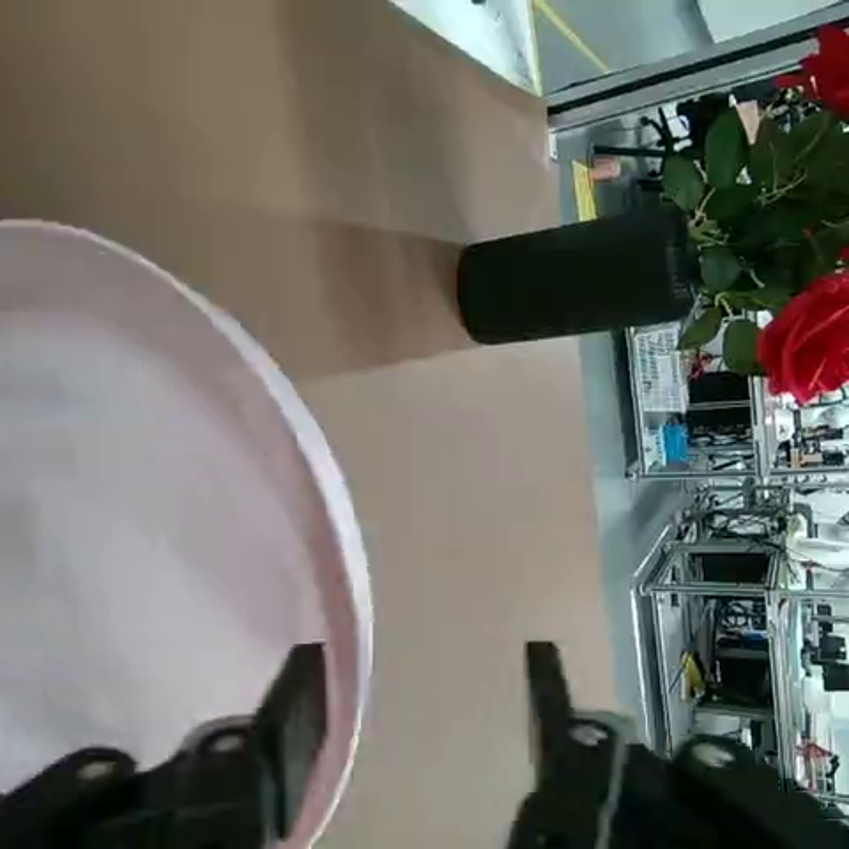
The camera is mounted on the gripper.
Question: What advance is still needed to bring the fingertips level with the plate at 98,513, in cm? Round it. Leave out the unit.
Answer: 4

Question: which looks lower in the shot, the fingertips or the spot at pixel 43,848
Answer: the spot at pixel 43,848

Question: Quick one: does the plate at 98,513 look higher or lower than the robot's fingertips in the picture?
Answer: higher

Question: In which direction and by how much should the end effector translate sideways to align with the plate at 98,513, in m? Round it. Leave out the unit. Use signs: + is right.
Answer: -0.10

